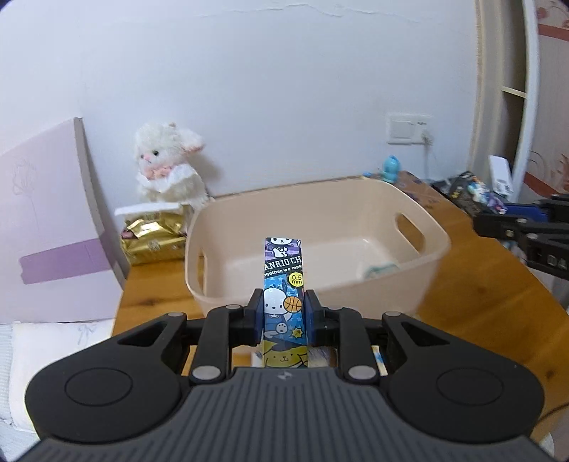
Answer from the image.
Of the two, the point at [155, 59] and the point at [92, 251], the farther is the point at [92, 251].
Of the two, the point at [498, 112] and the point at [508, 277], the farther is the point at [498, 112].
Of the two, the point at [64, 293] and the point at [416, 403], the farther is the point at [64, 293].
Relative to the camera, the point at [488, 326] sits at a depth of twenty-eight centimetres.
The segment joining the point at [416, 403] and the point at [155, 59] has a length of sixty-six centimetres.
